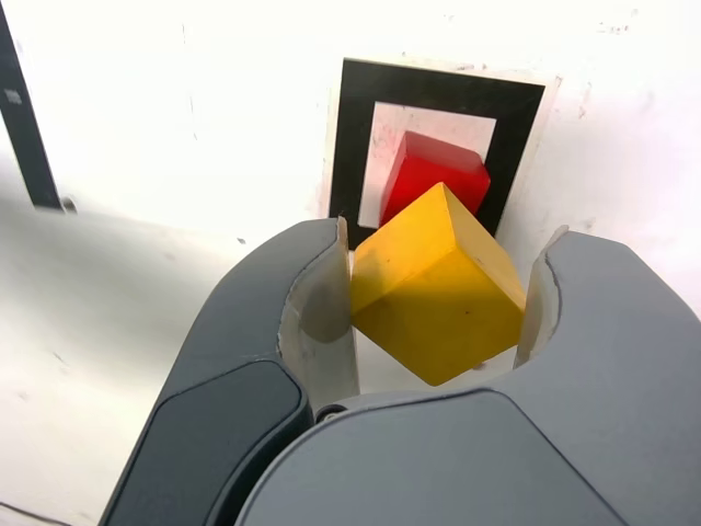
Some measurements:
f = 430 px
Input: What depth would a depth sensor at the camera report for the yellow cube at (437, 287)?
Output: The camera is 0.115m from the yellow cube at (437, 287).
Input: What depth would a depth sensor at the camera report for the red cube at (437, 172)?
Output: The camera is 0.189m from the red cube at (437, 172).
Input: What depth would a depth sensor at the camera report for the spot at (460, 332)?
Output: The camera is 0.121m from the spot at (460, 332).
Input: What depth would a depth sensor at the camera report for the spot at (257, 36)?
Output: The camera is 0.204m from the spot at (257, 36).
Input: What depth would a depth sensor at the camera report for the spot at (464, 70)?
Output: The camera is 0.202m from the spot at (464, 70).
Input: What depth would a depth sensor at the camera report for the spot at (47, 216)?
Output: The camera is 0.273m from the spot at (47, 216).
